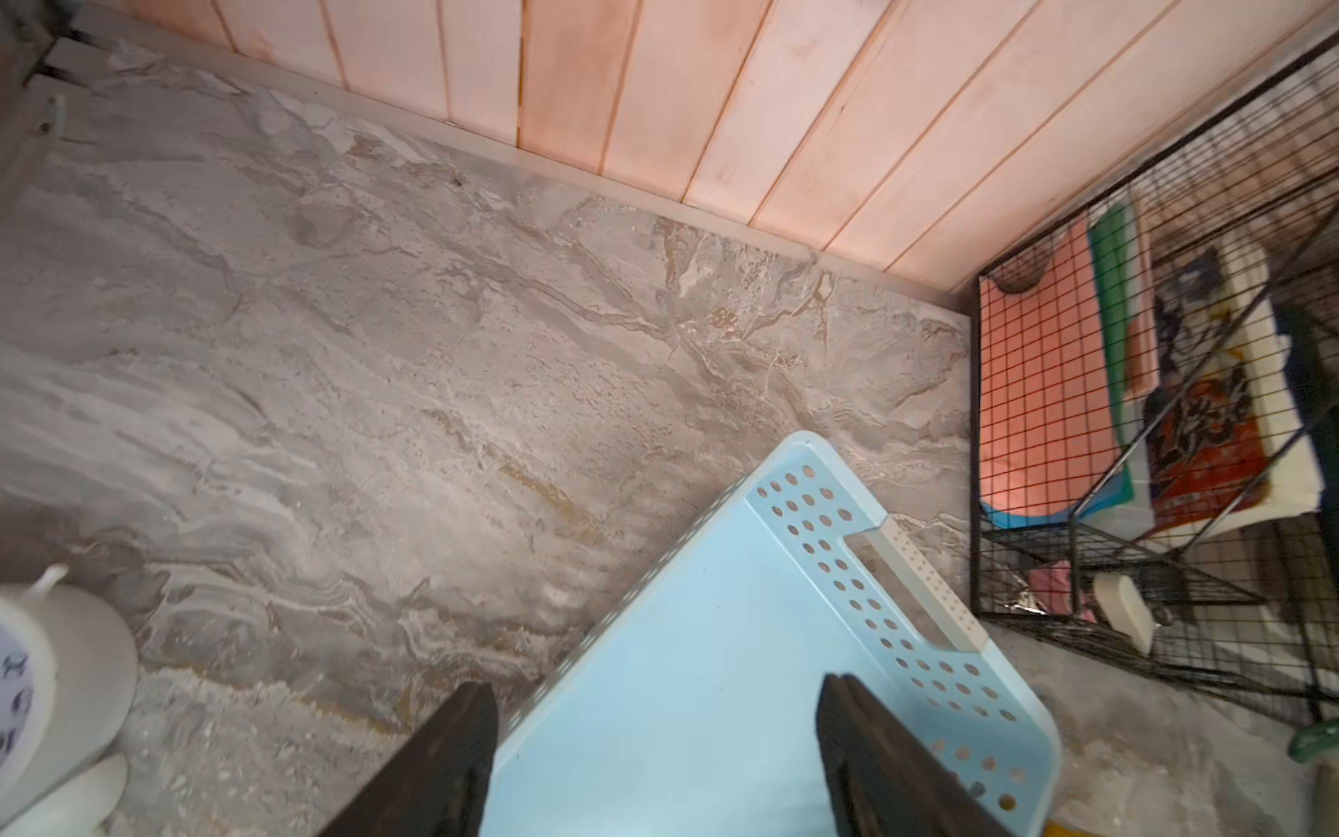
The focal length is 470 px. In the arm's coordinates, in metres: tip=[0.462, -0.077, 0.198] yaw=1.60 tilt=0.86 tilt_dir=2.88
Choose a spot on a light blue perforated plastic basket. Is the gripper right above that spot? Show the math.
Light blue perforated plastic basket: at (690, 674)
Going straight down, the gripper lands at: (557, 639)
Gap right in the picture ≈ 0.076 m
Gap up in the picture ≈ -0.018 m
Picture right, in the arm's axes = (cos(yaw), sin(yaw)) = (cos(1.60), sin(1.60)) = (-0.029, 1.000)
Picture up, in the arm's axes = (-sin(yaw), cos(yaw)) = (-1.000, -0.029)
Move = gap right × picture right + gap up × picture up = 0.076 × (-0.029, 1.000) + (-0.018) × (-1.000, -0.029) = (0.016, 0.077) m
Target = tip + move = (0.462, -0.077) + (0.016, 0.077) = (0.478, 0.000) m
Length of the move = √(0.016² + 0.077²) = 0.079 m
Lined up (within 0.02 m)? 0.079 ≥ 0.02, so no
